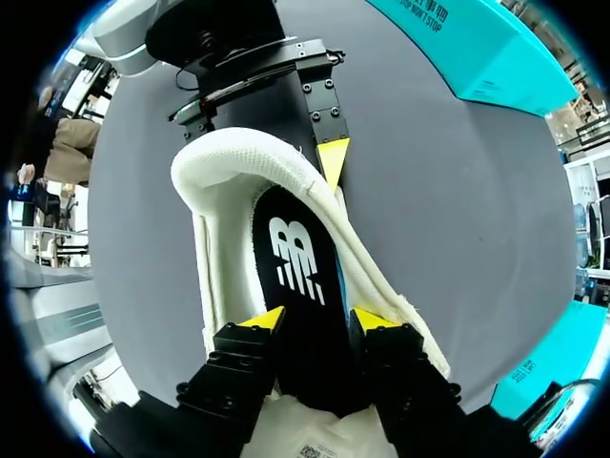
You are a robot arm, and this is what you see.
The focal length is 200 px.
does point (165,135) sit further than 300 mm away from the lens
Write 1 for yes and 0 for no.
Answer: 0
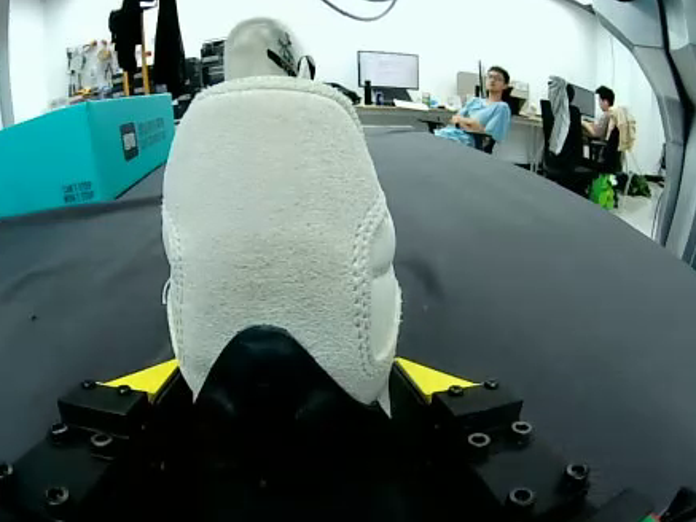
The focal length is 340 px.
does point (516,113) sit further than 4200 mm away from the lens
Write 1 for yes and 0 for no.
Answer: 0
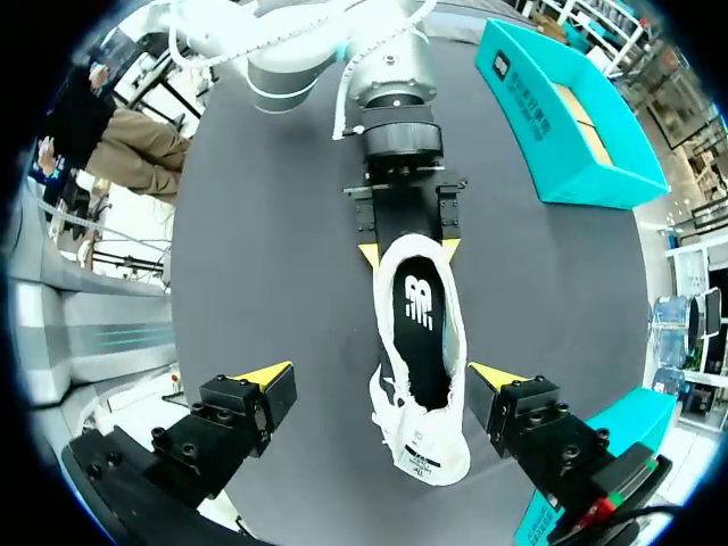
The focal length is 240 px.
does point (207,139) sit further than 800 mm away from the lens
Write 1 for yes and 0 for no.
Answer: 0
